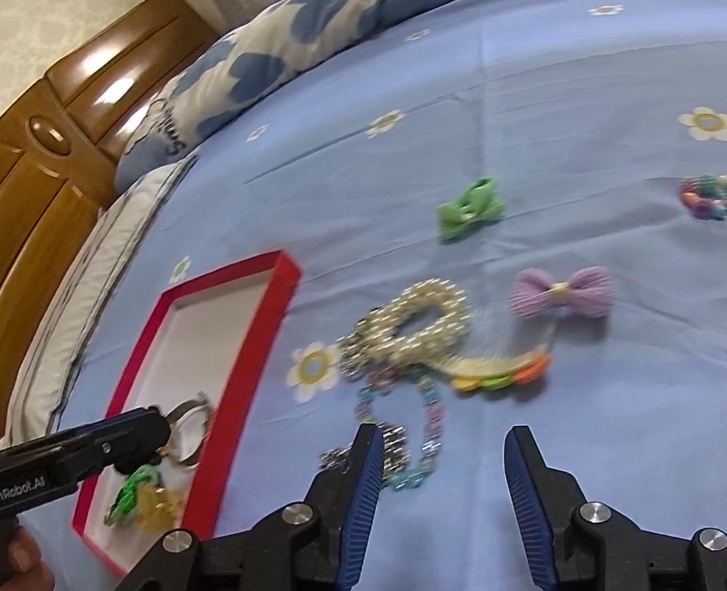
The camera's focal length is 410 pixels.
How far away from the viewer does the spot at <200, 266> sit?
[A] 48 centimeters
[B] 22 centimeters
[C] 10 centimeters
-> [A]
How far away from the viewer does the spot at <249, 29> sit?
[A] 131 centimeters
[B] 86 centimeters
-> [B]
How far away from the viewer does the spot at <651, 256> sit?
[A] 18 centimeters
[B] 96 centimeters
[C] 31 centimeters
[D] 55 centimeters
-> [A]
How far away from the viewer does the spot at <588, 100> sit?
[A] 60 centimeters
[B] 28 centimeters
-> [B]
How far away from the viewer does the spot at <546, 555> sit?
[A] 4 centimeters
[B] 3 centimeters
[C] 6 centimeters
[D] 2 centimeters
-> [C]
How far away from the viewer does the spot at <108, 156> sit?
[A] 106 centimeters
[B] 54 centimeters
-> [A]
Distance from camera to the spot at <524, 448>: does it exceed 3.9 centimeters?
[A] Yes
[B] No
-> [A]
